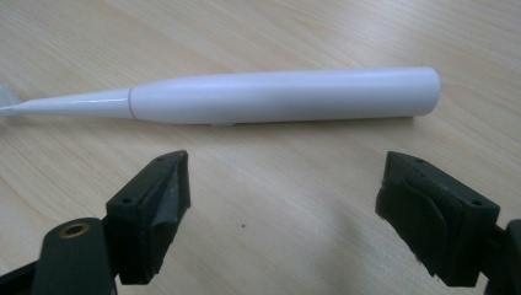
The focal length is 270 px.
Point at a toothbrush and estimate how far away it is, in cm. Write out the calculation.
Position in the image: (305, 95)
Opposite edges: (219, 75), (220, 123)
Span in the image = √((220 − 219)² + (123 − 75)²) = 48 px
Real span ≈ 2.4 cm
Depth = focal length × real span ÷ span in the image = 270 × 2.4 ÷ 48 = 13.5 cm
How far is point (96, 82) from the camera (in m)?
0.157
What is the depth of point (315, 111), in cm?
13.5
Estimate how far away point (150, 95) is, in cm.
13.2
